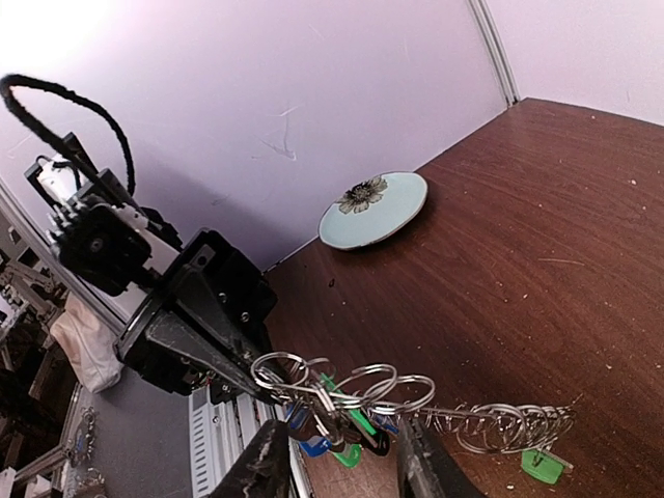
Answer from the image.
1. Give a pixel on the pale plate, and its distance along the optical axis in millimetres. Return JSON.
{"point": [374, 206], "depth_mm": 605}
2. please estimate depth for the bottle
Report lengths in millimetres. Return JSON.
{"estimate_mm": null}
